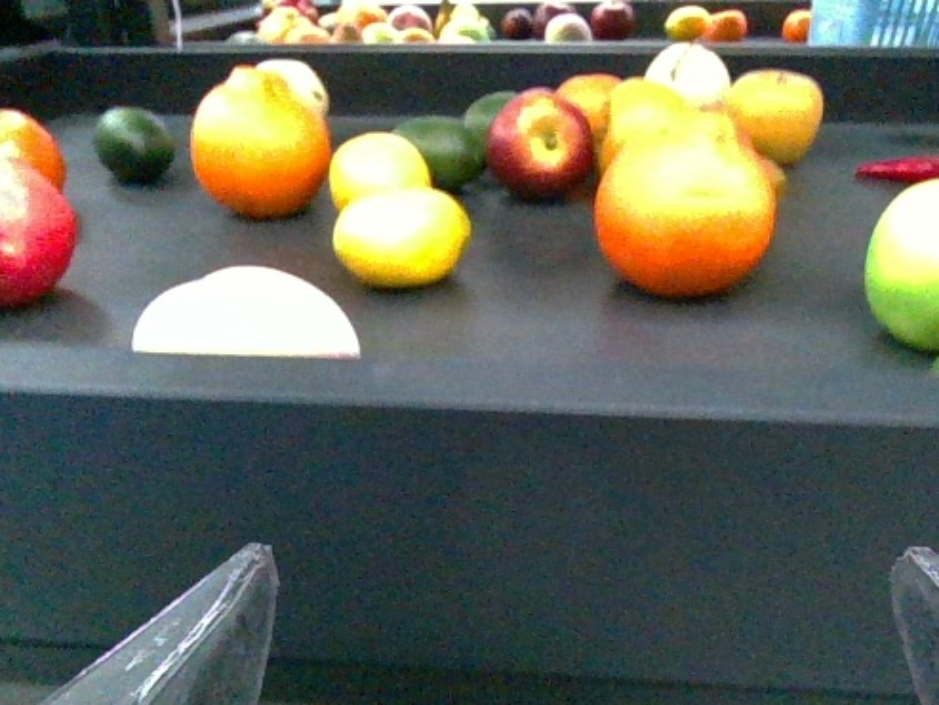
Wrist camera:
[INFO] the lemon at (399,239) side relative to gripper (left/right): left
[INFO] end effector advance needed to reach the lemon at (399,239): 32.8 cm
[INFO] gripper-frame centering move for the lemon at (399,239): left 7.3 cm / down 5.9 cm
